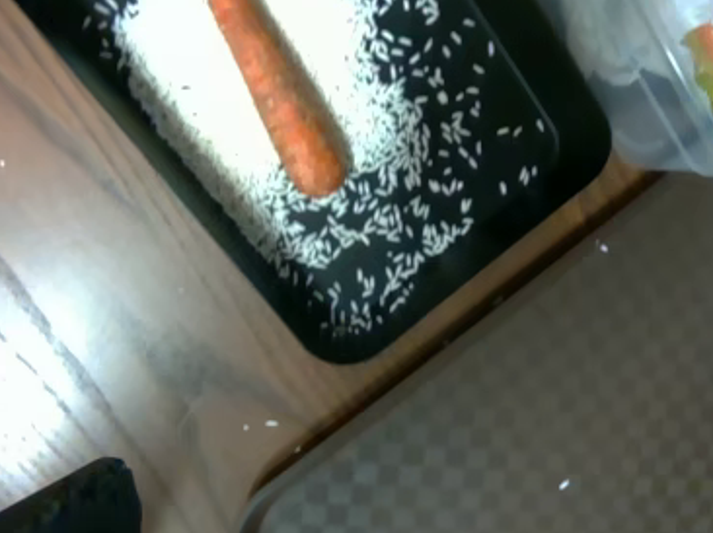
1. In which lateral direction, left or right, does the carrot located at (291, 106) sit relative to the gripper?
Aligning the TCP with the carrot located at (291, 106) requires a shift to the left.
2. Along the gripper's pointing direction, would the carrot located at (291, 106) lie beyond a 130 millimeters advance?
Yes.
